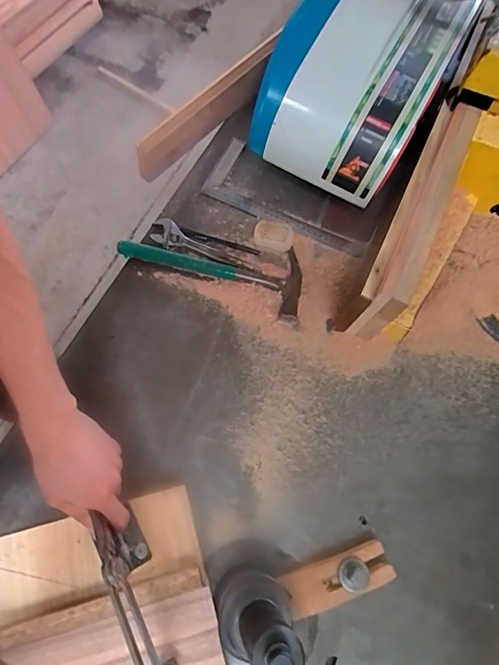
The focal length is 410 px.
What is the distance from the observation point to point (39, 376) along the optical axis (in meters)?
0.360

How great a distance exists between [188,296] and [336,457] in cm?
32.5

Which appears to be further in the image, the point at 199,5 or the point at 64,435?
the point at 199,5

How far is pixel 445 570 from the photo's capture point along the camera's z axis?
1.792 ft

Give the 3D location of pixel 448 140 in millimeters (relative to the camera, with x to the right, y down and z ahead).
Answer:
(294, -289, 658)

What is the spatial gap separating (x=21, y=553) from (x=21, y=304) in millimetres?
319

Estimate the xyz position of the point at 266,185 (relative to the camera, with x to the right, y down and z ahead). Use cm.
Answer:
(2.5, -26.7, 75.9)

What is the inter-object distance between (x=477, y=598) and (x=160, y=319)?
0.563 meters

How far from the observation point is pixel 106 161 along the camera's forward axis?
1.835 metres

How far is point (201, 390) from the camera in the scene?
1.934 ft

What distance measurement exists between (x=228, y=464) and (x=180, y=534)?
0.112 m

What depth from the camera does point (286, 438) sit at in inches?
22.78

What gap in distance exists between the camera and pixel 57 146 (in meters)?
1.827

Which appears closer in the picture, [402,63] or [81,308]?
[402,63]

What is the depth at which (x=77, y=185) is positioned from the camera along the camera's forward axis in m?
1.765

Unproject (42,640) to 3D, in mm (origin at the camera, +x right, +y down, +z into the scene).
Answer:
(-216, 319, 395)

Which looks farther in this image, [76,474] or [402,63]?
[402,63]

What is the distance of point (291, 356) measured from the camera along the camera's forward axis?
63.0 cm

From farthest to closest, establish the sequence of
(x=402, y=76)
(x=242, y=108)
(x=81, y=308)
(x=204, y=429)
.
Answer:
(x=81, y=308)
(x=242, y=108)
(x=402, y=76)
(x=204, y=429)

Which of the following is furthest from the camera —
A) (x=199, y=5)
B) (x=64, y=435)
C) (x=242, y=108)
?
(x=199, y=5)

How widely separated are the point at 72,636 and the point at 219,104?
0.815 metres

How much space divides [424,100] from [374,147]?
0.104 meters

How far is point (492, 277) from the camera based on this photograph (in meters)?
0.722
